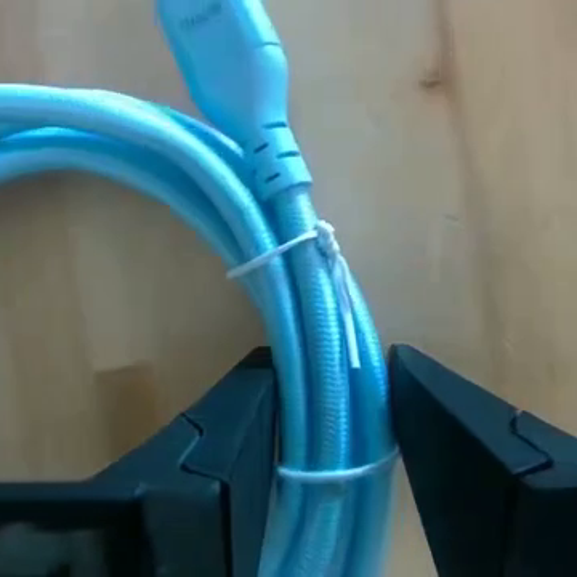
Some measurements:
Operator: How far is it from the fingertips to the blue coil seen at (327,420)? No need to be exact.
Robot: 2 cm.
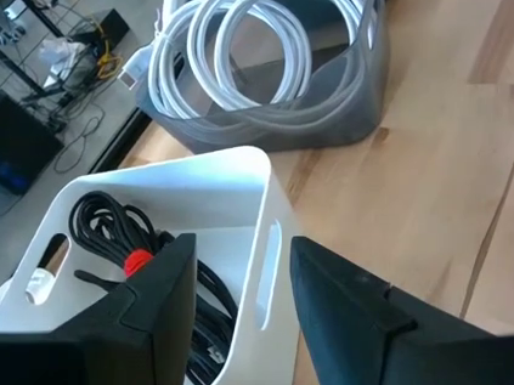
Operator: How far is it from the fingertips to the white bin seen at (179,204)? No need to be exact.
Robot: 20 cm.
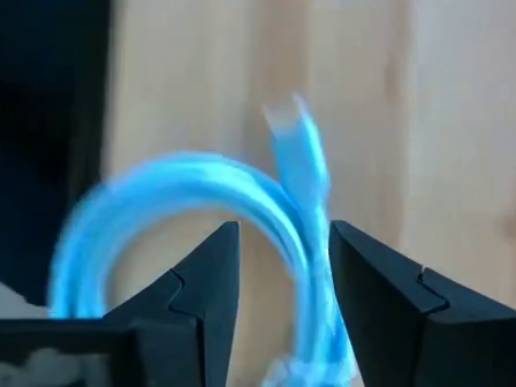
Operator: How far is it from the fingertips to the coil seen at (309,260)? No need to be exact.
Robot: 4 cm.
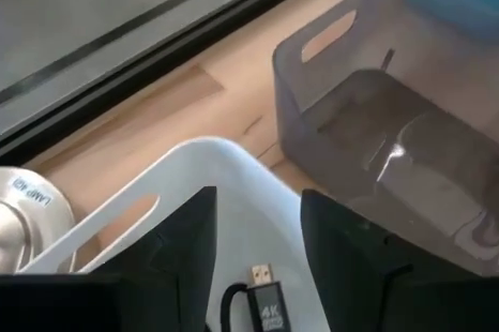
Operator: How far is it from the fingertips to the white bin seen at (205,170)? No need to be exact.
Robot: 8 cm.
